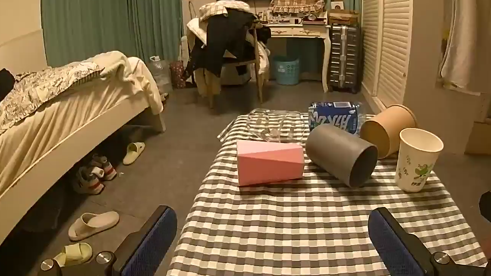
If the pink box at <264, 162> were picked up and set down at the grey cup at <351, 158>, it would have traveled across the image to the right.
Seen from the camera, the offset of the pink box at <264, 162> from the brown paper cup at <382, 129> is 19.8 centimeters to the left, 4.9 centimeters down and 4.3 centimeters back.
